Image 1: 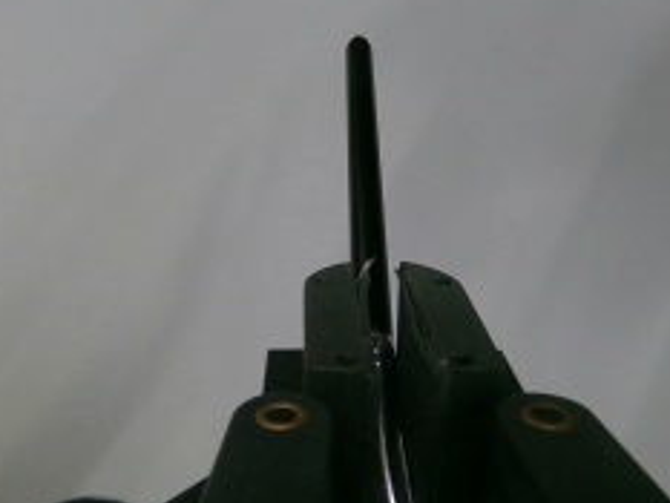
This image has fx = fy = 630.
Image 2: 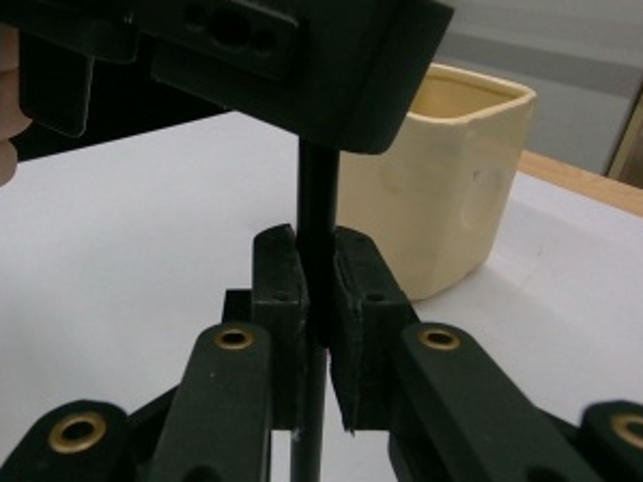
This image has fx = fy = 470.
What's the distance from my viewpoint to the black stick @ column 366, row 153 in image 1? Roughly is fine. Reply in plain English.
Estimated at 13 cm.
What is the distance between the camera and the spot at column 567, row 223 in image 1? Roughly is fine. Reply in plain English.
Depth: 23 cm.
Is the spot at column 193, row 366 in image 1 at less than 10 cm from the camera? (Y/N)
N
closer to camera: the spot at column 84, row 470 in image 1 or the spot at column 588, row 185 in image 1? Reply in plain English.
The spot at column 84, row 470 in image 1 is closer.
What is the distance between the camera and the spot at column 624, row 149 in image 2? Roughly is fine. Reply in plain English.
Somewhere near 132 cm.
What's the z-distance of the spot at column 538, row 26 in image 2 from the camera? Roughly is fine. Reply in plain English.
It's about 133 cm away.
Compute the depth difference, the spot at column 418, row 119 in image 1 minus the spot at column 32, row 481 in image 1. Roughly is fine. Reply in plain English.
The spot at column 418, row 119 in image 1 is 5 cm farther back.
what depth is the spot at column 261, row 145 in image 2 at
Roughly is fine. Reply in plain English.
Roughly 46 cm.
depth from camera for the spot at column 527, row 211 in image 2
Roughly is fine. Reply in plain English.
Maybe 36 cm.
